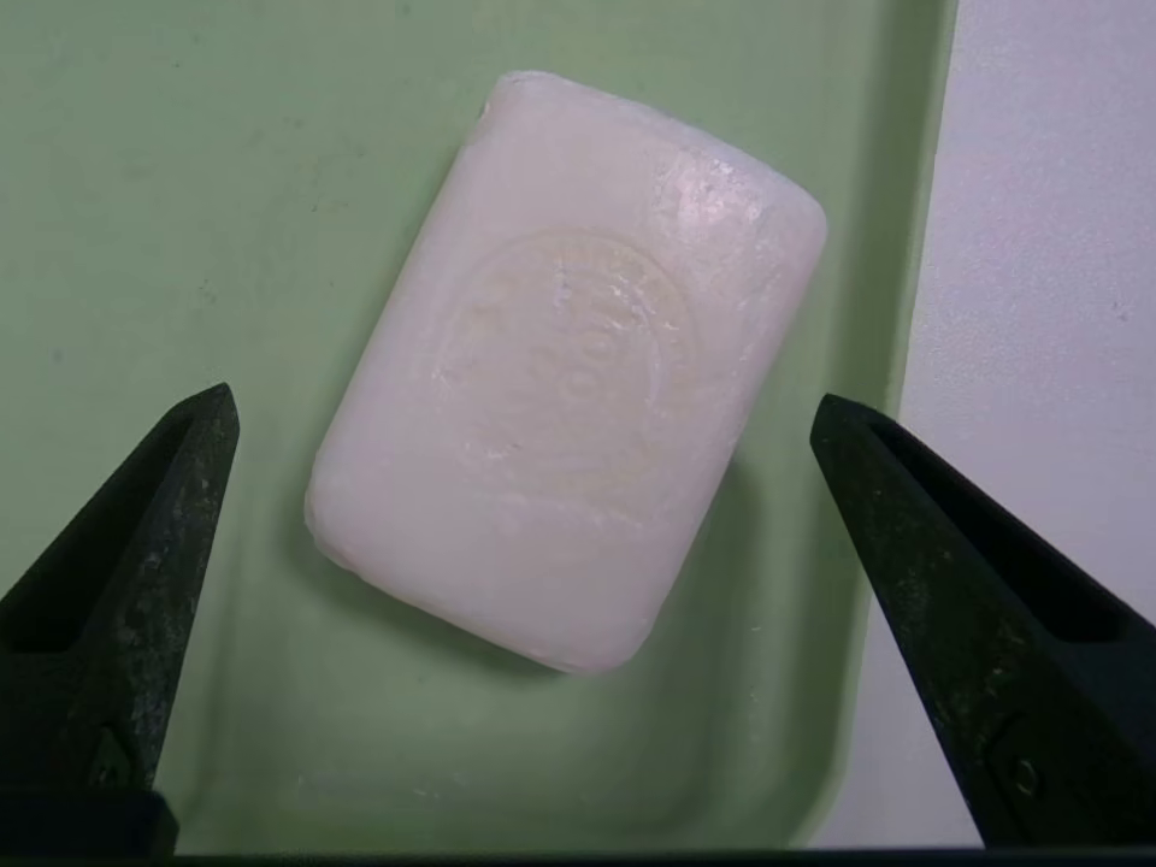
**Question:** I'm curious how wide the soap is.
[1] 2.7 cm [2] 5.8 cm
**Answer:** 2

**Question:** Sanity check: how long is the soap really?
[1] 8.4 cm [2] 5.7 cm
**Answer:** 1

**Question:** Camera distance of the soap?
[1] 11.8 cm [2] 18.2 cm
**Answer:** 1

